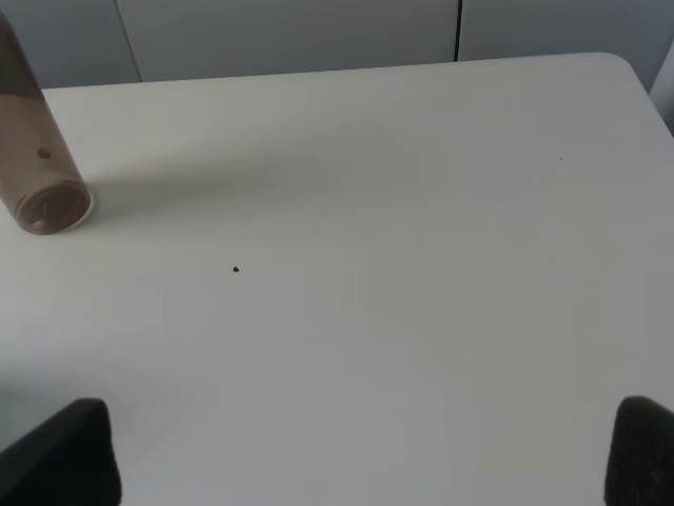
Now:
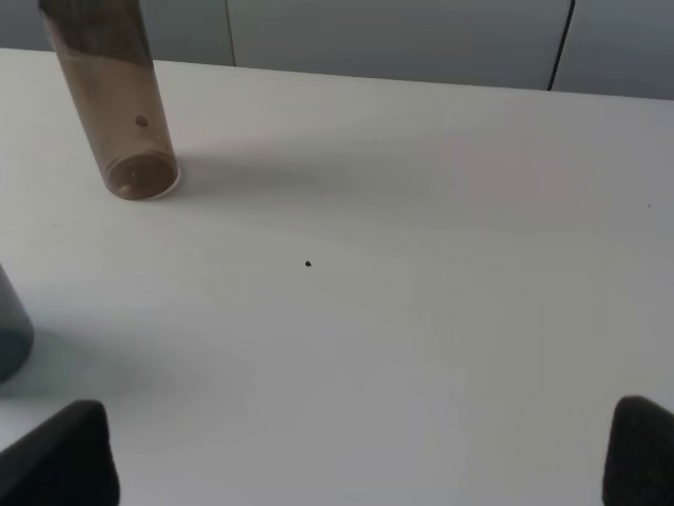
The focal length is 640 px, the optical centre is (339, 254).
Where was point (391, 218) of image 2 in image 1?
[313, 212]
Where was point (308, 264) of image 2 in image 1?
[236, 269]
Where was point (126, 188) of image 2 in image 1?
[40, 223]
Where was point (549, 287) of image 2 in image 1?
[473, 255]
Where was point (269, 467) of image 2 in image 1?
[221, 479]
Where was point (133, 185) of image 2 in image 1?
[46, 218]
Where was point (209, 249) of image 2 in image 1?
[134, 271]
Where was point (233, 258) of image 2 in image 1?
[160, 277]
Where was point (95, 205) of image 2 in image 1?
[10, 244]
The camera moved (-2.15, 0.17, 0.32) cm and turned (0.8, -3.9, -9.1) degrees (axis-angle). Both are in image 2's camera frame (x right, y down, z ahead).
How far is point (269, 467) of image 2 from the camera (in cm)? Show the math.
Match in image 1: (221, 479)
Lens distortion: small
Without the rotation = (221, 479) rotated by (-0.8, 3.9, 9.1) degrees = (231, 468)
Parallax in x = 231 - 269 = -38 px
Pixels from centre = 231 - 339 = -108 px
Depth = (focal length * move right - pixels from centre * move ahead) / parallax = (640 * (-2.15) - (-108) * 0.32) / (-38) = (-1376 - (-34.56)) / (-38) = -1341.44 / (-38) = 35.3 cm
